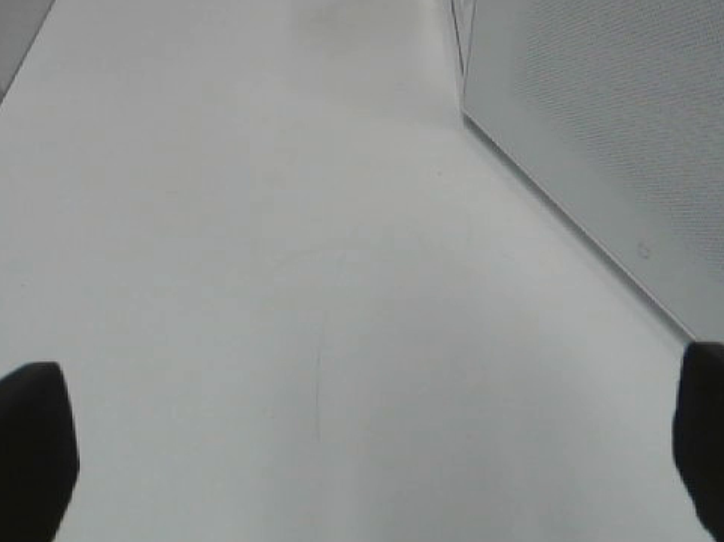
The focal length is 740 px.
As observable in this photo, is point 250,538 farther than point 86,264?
No

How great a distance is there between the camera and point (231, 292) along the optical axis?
17.76 inches

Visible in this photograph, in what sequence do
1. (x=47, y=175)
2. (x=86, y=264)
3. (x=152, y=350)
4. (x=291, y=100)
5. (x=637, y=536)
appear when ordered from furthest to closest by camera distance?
(x=291, y=100) → (x=47, y=175) → (x=86, y=264) → (x=152, y=350) → (x=637, y=536)

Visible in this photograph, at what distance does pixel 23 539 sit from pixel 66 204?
42.5 cm

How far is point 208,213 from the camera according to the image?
19.33 inches

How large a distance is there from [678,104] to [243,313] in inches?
10.28

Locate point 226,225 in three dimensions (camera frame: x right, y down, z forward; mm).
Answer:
(-88, -30, 484)

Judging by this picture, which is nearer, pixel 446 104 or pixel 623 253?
pixel 623 253

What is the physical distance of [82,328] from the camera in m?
0.437

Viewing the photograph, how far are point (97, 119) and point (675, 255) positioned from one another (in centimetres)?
40.7

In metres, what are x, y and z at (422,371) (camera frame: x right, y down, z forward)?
(0.033, 0.055, 0.417)

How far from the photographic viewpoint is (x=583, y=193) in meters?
0.451

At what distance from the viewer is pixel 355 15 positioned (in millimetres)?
626

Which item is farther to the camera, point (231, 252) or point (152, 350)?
point (231, 252)

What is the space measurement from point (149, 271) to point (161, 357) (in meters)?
0.063

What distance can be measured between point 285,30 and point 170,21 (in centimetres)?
10.0

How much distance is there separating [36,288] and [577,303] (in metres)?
0.324

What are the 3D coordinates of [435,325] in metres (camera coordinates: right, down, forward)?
(0.043, 0.032, 0.436)

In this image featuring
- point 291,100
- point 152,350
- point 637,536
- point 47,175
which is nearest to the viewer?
point 637,536

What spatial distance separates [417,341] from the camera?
429 mm

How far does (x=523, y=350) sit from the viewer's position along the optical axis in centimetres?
42.5

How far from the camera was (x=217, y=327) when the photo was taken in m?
0.437

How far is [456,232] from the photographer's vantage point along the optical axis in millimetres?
478
